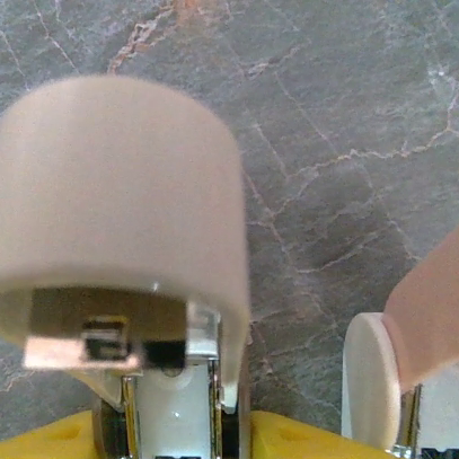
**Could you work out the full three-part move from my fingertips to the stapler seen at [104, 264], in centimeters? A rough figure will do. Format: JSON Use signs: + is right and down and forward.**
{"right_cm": -1, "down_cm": -5, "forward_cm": -3}

